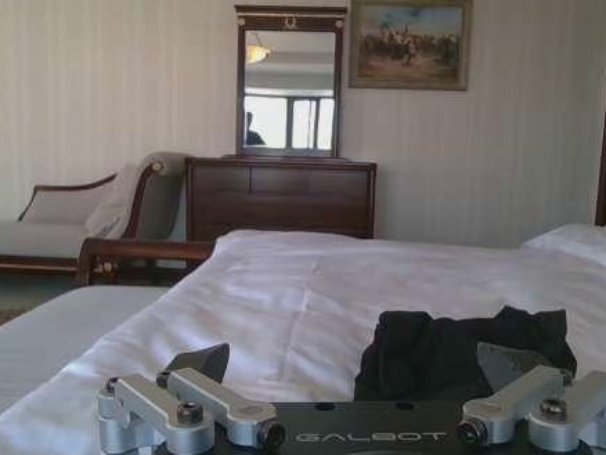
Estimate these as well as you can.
Operator: Could you check if the surface at (487, 49) is closer to the camera than 6 m? (yes/no)
Robot: Yes
Operator: Could you check if the surface at (361, 90) is closer to the camera than 5 m? (yes/no)
Robot: Yes
Operator: Could you check if the clothes at pixel (462, 349) is closer to the camera than 1 m? (yes/no)
Robot: Yes
Operator: Could you check if the surface at (20, 138) is closer to the camera than 6 m? (yes/no)
Robot: Yes
Operator: Could you check if the surface at (125, 190) is closer to the camera than 4.7 m? (yes/no)
Robot: Yes
Operator: Could you check if the surface at (57, 174) is closer to the camera than 2 m? (yes/no)
Robot: No
Operator: The surface at (57, 174) and the clothes at pixel (462, 349): distance, in meters?
Robot: 3.76 m
